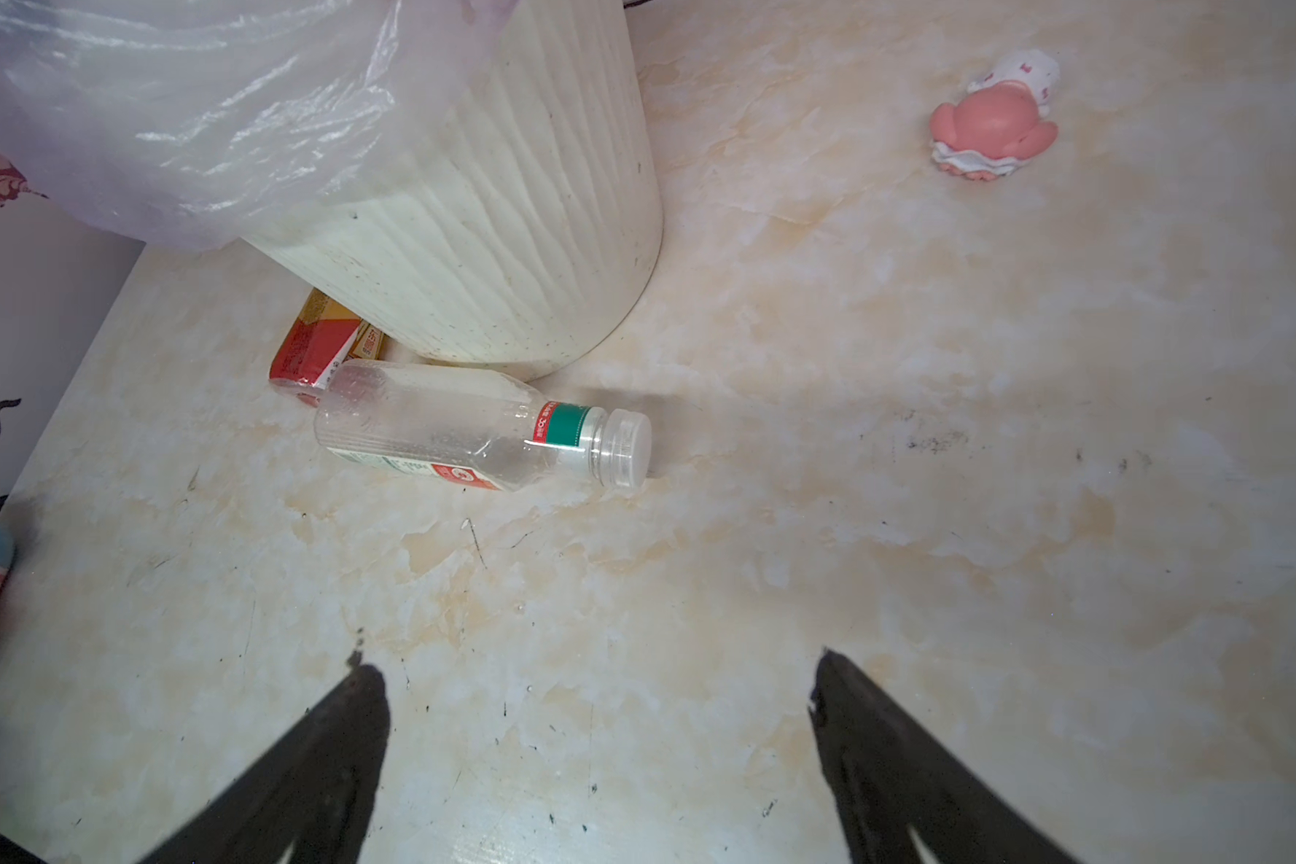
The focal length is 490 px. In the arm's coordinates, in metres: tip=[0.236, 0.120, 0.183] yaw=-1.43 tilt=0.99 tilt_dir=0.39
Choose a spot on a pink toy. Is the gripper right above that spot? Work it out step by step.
Pink toy: at (990, 133)
Spot straight below the gripper: (726, 687)
Offset right in the picture ≈ 0.178 m
Offset up in the picture ≈ 0.258 m
Picture right, in the arm's axes = (cos(yaw), sin(yaw)) = (cos(-1.43), sin(-1.43)) = (0.140, -0.990)
Picture up, in the arm's axes = (-sin(yaw), cos(yaw)) = (0.990, 0.140)
Move = offset right × picture right + offset up × picture up = 0.178 × (0.140, -0.990) + 0.258 × (0.990, 0.140) = (0.280, -0.140) m
Goal = tip + move = (0.236, 0.120) + (0.280, -0.140) = (0.516, -0.020) m
Distance to move = √(0.280² + (-0.140)²) = 0.313 m
Lined up (within 0.02 m)? 0.313 ≥ 0.02, so no
